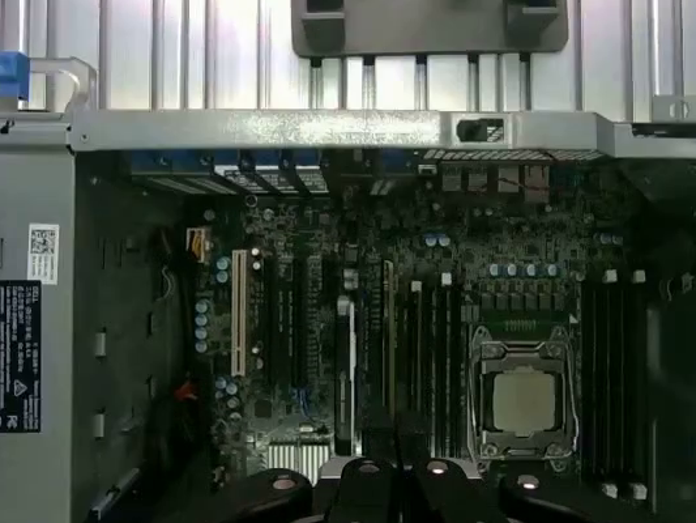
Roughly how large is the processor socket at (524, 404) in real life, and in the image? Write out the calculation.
Real span: about 8.0 cm
Edge pixels: (524, 344), (524, 458)
Apparent span = 458 - 344 = 114 px
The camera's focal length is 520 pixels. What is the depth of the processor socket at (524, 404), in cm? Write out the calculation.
Depth = focal length * real span / apparent span = 520 * 8.0 / 114 = 36.5 cm
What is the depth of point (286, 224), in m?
0.367
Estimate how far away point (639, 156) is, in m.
0.236
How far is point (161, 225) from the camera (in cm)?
31.8
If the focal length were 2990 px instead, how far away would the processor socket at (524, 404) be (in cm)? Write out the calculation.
Depth = focal length * real span / apparent span = 2990 * 8.0 / 114 = 209.8 cm
